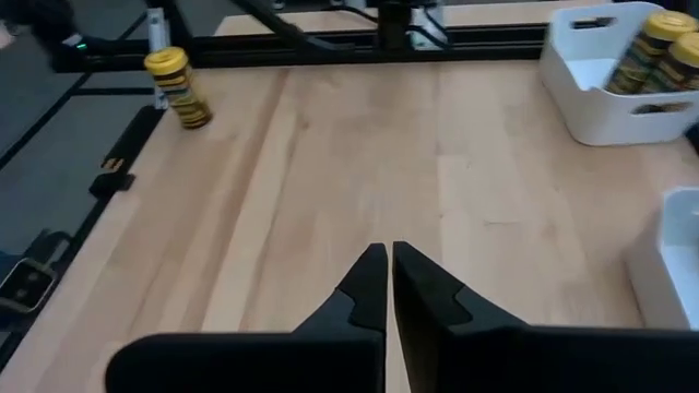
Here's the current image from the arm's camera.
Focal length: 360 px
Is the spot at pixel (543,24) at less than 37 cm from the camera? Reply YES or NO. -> NO
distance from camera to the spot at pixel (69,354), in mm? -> Approximately 339 mm.
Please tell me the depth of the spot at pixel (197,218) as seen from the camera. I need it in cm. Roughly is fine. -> It's roughly 42 cm from the lens.
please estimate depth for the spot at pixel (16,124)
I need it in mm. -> Depth: 1975 mm.
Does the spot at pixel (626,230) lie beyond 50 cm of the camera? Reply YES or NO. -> NO
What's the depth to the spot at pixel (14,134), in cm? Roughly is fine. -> Close to 193 cm.
